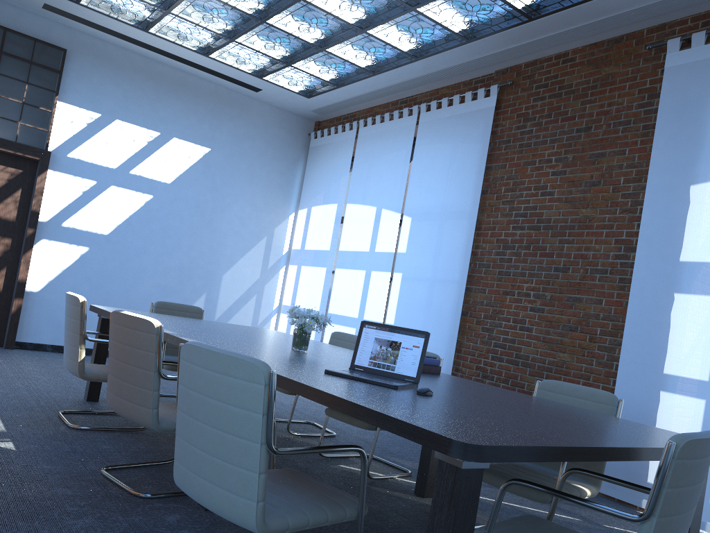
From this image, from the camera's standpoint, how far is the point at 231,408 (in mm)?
2040

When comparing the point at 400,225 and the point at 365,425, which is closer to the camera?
the point at 365,425

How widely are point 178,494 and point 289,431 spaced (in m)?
1.99

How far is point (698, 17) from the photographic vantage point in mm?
5001

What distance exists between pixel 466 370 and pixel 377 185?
2.87 metres

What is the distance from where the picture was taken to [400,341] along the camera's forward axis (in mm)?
3135

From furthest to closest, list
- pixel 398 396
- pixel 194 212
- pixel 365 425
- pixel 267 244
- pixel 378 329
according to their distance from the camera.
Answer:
pixel 267 244, pixel 194 212, pixel 365 425, pixel 378 329, pixel 398 396

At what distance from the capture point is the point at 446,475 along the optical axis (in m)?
1.88

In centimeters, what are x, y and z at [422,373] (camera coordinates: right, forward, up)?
(44, 403, -54)

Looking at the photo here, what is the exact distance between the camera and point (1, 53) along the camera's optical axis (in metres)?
7.11

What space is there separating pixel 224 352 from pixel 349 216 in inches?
254

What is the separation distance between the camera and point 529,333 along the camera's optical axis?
19.1ft

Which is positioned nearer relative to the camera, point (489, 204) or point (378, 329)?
point (378, 329)

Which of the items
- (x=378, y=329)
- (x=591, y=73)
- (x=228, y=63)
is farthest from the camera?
(x=228, y=63)

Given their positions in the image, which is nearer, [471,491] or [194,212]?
[471,491]

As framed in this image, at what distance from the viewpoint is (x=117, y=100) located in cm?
796

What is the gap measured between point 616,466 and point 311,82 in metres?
5.87

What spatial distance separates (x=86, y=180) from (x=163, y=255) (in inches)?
53.7

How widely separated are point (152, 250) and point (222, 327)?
12.0ft

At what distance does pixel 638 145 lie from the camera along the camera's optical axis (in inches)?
206

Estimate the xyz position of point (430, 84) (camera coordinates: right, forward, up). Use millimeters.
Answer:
(910, 7430, 2498)

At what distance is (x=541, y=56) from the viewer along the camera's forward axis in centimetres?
623

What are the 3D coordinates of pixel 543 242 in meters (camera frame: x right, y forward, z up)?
(1.80, 5.86, 0.46)
